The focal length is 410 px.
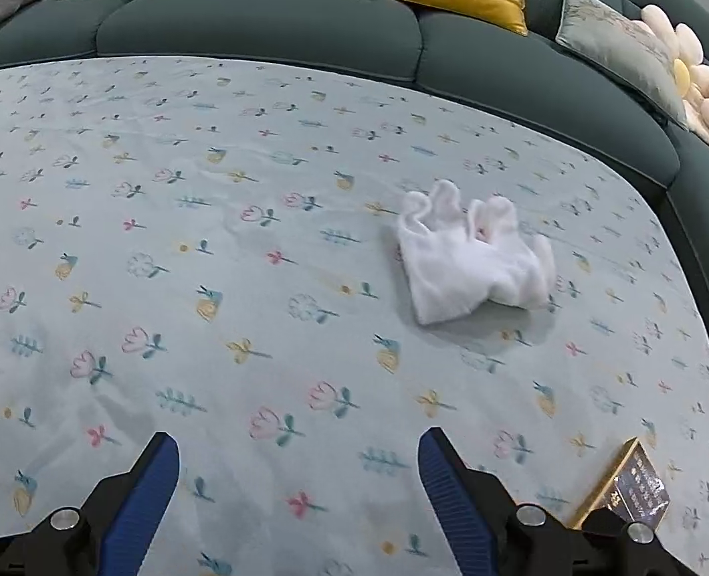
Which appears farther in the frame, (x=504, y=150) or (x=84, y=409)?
(x=504, y=150)

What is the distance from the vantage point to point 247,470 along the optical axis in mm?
158

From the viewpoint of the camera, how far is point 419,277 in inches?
8.92

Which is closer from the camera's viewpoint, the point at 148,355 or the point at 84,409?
the point at 84,409

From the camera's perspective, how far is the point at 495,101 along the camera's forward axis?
739mm

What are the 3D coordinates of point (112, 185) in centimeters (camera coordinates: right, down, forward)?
(-16.6, -7.6, 24.6)

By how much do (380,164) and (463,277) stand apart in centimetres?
13.2

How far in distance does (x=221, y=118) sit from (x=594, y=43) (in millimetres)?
1010

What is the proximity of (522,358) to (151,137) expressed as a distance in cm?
31.0

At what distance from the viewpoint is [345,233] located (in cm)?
25.5

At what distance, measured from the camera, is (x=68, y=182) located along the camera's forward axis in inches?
9.51

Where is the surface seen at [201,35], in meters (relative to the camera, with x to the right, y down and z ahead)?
(-0.282, -0.515, 0.673)

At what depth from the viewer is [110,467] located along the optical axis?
0.143 meters

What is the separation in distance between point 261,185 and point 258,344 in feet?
0.401

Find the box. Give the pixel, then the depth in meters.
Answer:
[628,490], 0.174 meters

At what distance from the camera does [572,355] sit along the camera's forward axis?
23.4 cm

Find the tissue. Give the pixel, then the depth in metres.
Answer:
[475,262], 0.223 metres

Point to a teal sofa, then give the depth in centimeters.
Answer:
[259, 17], 68.0 centimeters

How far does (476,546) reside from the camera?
7.6 centimetres
